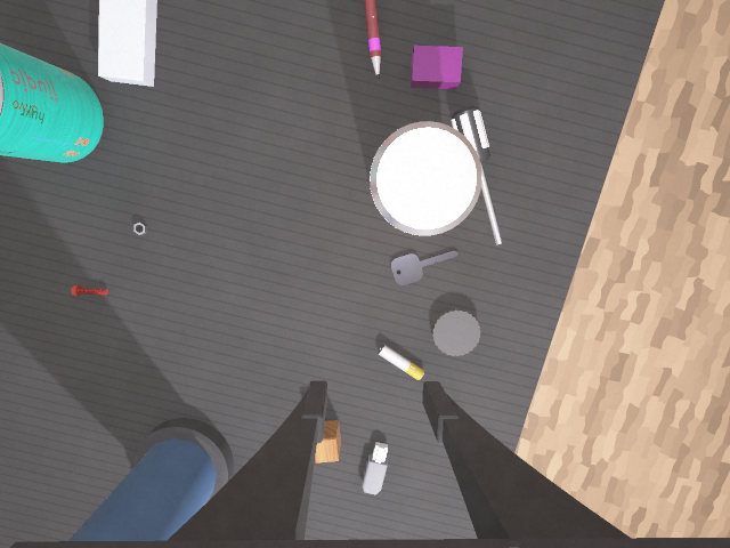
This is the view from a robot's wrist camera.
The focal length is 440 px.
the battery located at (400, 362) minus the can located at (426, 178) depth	0.136 meters.
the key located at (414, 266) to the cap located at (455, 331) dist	0.067 meters.
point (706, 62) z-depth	0.935 meters.
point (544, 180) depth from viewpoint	0.374 meters.
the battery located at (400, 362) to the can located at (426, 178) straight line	0.190 meters.
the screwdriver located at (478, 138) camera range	0.348 meters.
